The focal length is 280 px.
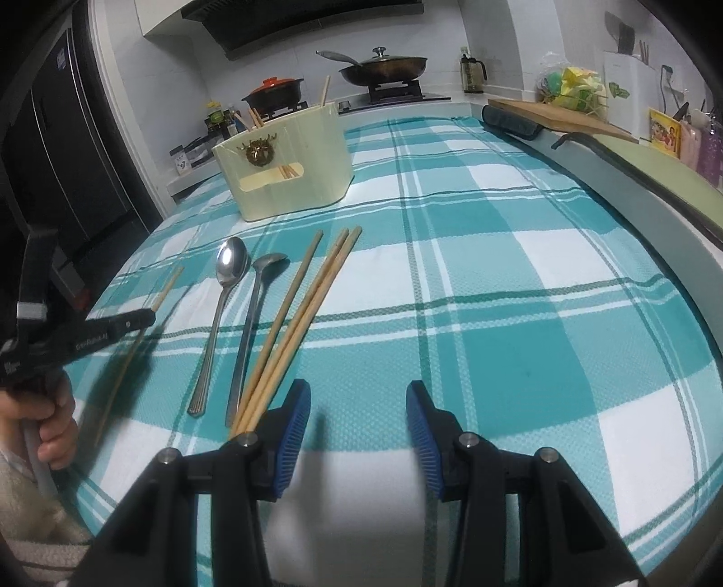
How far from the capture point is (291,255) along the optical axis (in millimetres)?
269

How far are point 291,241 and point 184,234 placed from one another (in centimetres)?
29.1

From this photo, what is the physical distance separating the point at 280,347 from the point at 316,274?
7.6cm

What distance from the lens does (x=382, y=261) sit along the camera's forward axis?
22.8 cm

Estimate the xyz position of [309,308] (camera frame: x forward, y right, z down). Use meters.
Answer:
(0.202, -0.035, -0.003)

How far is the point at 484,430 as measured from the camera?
0.118 m

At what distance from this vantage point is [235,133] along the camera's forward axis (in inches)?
39.43

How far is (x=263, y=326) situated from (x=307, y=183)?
19.8 cm

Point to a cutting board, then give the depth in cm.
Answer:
[556, 114], 28.5 cm

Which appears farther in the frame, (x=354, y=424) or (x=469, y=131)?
(x=469, y=131)

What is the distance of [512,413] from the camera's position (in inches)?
4.70

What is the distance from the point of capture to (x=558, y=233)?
202 millimetres

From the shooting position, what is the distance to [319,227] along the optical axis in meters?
0.294

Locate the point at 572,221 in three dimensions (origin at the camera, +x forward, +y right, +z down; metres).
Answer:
(0.209, 0.220, -0.093)

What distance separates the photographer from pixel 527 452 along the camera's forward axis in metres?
0.103

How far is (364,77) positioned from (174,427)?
1029 millimetres

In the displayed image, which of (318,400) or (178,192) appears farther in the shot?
(178,192)

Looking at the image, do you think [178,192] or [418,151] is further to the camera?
[178,192]
